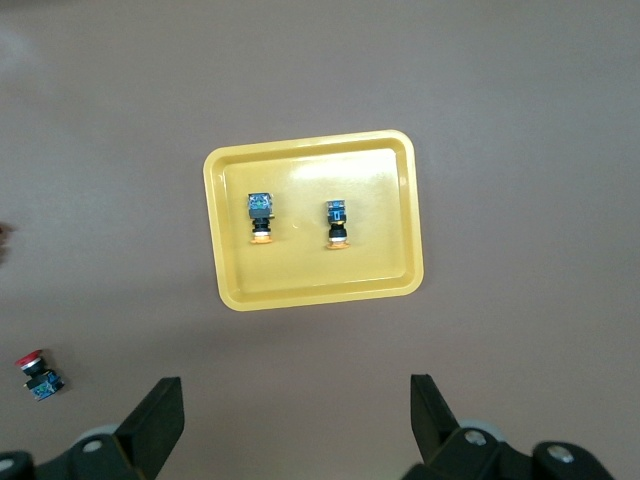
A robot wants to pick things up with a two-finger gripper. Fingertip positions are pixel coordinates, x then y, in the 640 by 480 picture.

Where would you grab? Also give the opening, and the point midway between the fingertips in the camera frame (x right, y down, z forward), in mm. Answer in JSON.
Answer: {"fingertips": [[246, 219], [279, 217]], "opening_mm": 54, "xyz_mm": [-97, -38, 632]}

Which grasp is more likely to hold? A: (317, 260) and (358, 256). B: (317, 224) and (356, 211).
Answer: B

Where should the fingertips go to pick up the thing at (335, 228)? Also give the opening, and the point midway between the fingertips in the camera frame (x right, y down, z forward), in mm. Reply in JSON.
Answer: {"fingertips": [[323, 226], [352, 222]], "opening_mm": 47, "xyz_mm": [25, -28, 630]}

